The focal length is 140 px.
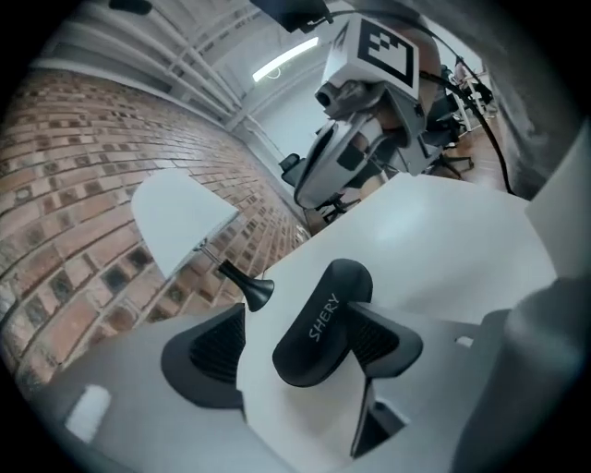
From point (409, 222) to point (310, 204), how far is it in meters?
0.203

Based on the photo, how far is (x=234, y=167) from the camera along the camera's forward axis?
1123mm

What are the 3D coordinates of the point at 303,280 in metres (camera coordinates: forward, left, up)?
(0.299, -0.020, -0.098)

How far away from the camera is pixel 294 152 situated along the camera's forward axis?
278.6 cm

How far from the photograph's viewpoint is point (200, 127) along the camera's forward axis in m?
1.025

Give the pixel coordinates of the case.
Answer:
(319,323)

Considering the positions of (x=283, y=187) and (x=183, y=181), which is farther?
(x=283, y=187)

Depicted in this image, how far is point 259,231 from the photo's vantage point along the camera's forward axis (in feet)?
2.632

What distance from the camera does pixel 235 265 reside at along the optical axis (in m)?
0.474

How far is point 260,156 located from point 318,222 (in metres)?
2.009

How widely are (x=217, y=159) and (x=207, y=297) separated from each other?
103.4 centimetres

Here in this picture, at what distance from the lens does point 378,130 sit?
90 millimetres

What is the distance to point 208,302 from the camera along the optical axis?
0.301 meters

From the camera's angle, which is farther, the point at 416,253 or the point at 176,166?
the point at 176,166

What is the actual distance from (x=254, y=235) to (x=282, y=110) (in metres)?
3.131

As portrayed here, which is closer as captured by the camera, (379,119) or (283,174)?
(379,119)

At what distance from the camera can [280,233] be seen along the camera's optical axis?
105.9 cm

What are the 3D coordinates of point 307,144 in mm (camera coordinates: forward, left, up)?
(2729, -297, 2013)
